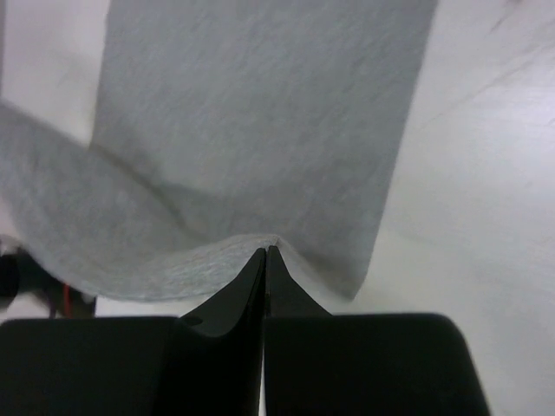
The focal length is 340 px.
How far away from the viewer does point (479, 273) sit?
212 mm

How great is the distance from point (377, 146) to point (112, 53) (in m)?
0.34

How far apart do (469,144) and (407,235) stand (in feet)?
0.23

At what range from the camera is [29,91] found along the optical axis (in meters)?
0.51

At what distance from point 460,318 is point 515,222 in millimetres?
69

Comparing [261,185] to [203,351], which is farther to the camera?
[261,185]

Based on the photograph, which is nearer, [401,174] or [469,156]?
[469,156]

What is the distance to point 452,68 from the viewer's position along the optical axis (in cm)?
21.4

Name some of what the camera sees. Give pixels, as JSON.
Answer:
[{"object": "hem", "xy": [173, 260]}]

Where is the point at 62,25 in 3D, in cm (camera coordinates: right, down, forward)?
(-29.1, -25.0, 45.4)

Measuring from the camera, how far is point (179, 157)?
1.138 ft

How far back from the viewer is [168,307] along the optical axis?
35.2 cm

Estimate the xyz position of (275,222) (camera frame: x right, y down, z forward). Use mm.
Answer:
(-3, 9, 289)

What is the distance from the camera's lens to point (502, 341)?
0.679 feet

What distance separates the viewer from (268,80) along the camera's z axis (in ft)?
0.94

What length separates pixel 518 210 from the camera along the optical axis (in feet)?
0.65

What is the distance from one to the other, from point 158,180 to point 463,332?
310 mm

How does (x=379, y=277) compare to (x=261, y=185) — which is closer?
(x=379, y=277)
